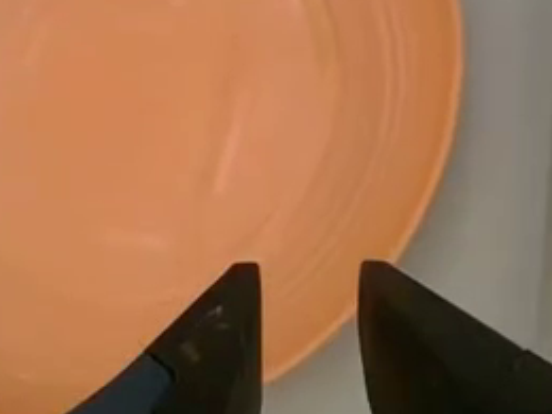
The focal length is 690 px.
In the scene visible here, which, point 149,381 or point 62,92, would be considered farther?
point 62,92

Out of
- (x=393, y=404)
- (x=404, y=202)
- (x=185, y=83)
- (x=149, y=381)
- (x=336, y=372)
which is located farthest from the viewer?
(x=185, y=83)

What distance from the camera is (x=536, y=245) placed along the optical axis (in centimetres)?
22.8

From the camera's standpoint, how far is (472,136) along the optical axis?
0.797 feet

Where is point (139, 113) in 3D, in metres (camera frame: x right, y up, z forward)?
(-0.054, 0.037, 0.267)

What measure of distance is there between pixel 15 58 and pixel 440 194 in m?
0.18

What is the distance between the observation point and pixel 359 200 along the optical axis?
0.752 feet

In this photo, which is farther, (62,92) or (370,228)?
(62,92)

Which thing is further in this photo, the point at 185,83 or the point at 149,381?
the point at 185,83

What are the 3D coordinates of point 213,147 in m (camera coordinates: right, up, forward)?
(-0.024, 0.023, 0.258)

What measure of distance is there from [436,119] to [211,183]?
8.6 cm

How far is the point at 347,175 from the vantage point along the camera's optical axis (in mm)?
238

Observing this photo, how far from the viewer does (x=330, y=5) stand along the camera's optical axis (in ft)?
0.83

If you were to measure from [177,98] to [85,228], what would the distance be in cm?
6.1

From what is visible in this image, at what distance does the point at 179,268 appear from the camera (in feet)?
0.83

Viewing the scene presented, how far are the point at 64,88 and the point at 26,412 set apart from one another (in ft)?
0.42

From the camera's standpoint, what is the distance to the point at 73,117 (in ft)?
0.89

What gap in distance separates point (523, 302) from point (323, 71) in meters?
0.10

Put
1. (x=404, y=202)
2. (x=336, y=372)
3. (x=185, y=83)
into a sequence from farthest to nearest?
(x=185, y=83) → (x=336, y=372) → (x=404, y=202)

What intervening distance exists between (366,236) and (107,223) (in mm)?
102

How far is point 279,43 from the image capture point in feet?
0.85

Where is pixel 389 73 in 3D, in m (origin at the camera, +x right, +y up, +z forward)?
(0.038, 0.046, 0.235)

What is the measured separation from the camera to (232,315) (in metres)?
0.09
